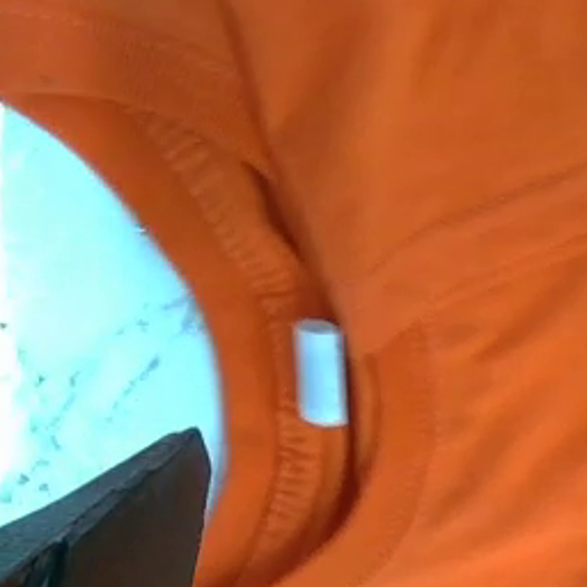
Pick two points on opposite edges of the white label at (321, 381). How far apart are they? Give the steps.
True size ≈ 2.8 cm
Opposite edges: (319, 321), (323, 426)
Size in pixels = √((323 - 319)² + (426 - 321)²) = 105 px
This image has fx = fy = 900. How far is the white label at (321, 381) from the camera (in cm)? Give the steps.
Depth = focal length × true size / size in pixels = 900 × 2.8 / 105 = 24.0 cm
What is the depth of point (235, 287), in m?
0.23
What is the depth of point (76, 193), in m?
0.21
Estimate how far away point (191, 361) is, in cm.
23.4
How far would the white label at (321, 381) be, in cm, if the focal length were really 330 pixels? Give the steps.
Depth = focal length × true size / size in pixels = 330 × 2.8 / 105 = 8.8 cm
